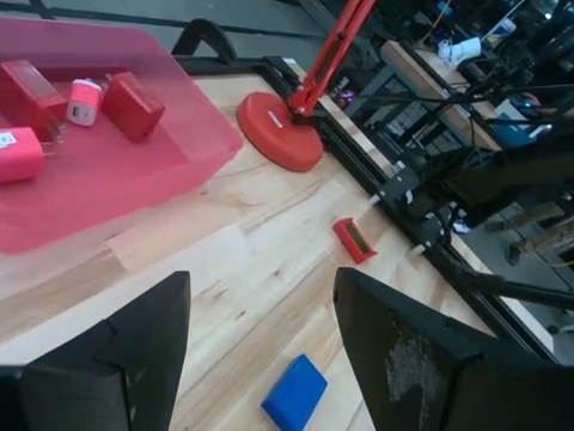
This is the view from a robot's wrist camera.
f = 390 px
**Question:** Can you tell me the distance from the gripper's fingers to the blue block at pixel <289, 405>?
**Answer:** About 24.8 cm straight-line.

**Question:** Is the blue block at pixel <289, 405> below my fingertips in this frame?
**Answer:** Yes.

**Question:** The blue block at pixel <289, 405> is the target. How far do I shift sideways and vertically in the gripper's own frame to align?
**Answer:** The gripper should go 3.6 cm to the right and 19.5 cm down.

